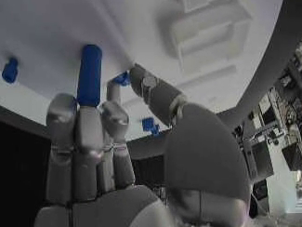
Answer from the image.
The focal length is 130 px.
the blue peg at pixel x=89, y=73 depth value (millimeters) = 81
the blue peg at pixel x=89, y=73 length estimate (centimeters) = 4.2
